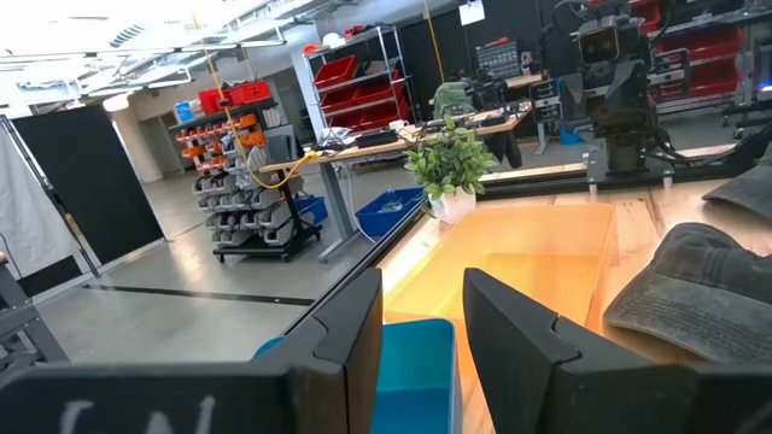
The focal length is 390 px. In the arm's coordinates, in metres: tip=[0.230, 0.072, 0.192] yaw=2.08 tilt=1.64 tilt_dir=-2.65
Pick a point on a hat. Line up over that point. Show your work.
Hat: pixel (695, 300)
Where the gripper would land: below the image
Offset right in the image ~ 0.219 m
Offset up in the image ~ 0.195 m
Image right, in the arm's axes = (cos(yaw), sin(yaw)) = (cos(2.08), sin(2.08)) = (-0.487, 0.873)
Image up, in the arm's axes = (-sin(yaw), cos(yaw)) = (-0.873, -0.487)
Move = offset right * image right + offset up * image up = 0.219 * (-0.487, 0.873) + 0.195 * (-0.873, -0.487) = (-0.277, 0.096) m
Goal = tip + move = (0.230, 0.072) + (-0.277, 0.096) = (-0.047, 0.168) m
Length of the move = sqrt((-0.277)**2 + 0.096**2) = 0.293 m
Already lined up (within 0.02 m)? 0.293 >= 0.02, so no
